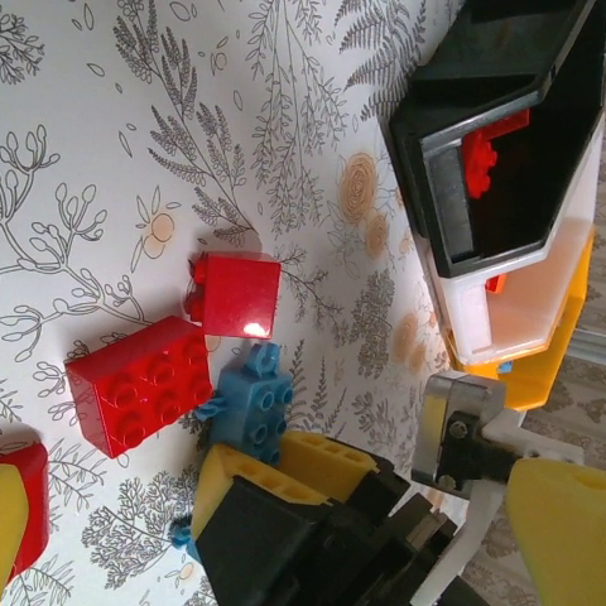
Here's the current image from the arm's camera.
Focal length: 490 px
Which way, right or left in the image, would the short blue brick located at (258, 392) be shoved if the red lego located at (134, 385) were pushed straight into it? right
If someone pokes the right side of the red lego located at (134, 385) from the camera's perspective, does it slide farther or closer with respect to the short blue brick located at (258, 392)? farther
